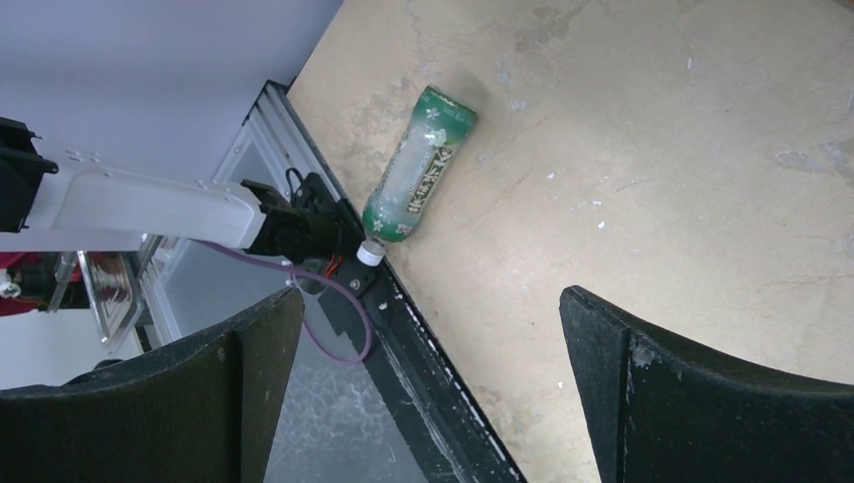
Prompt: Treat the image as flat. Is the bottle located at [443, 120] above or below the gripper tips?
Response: above

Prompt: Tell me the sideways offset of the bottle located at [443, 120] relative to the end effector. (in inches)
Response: right 0.4 in

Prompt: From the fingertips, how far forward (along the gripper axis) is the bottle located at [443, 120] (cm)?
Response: ~30.4 cm

